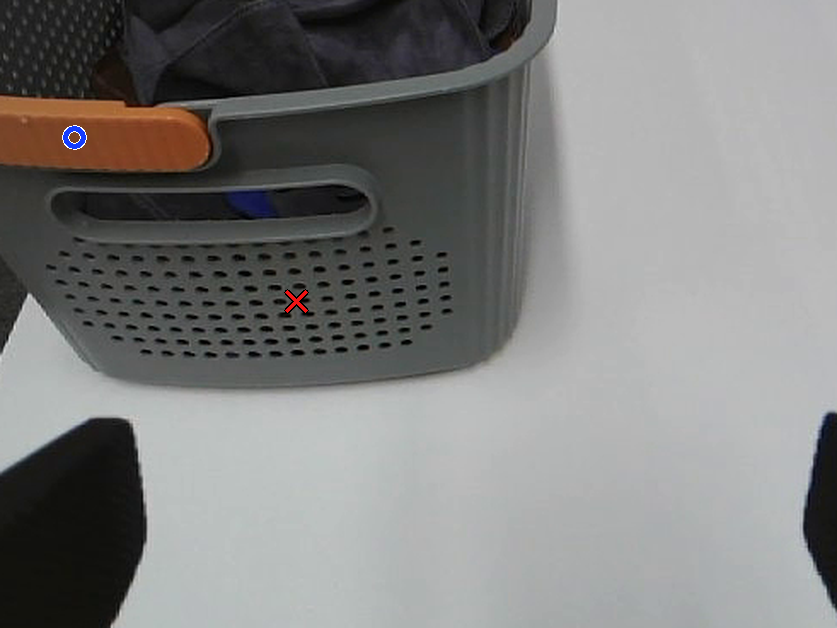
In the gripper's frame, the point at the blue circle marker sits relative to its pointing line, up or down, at 0.010 metres up.
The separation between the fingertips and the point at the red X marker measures 0.257 metres.
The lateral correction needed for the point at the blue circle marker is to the left.
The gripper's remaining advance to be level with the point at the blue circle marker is 0.175 metres.
